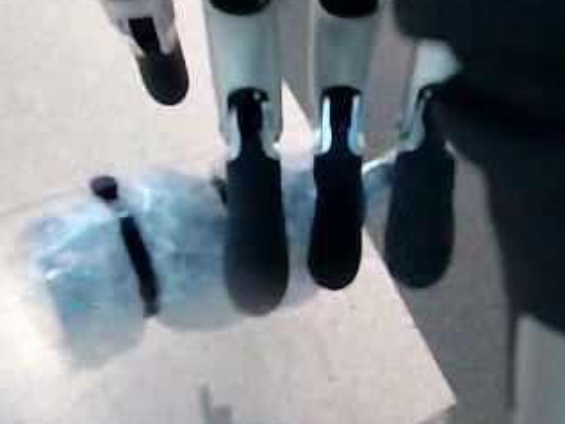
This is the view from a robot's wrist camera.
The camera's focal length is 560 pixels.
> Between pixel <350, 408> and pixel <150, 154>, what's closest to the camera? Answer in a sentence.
The nearer to the camera, of pixel <350, 408> and pixel <150, 154>, is pixel <350, 408>.
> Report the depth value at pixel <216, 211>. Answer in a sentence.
Pixel <216, 211> is at a depth of 0.154 m.
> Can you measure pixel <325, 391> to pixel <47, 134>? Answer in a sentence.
The Euclidean distance from pixel <325, 391> to pixel <47, 134> measures 0.299 m.
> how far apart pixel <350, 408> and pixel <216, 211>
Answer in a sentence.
The 3D distance between pixel <350, 408> and pixel <216, 211> comes to 0.314 m.
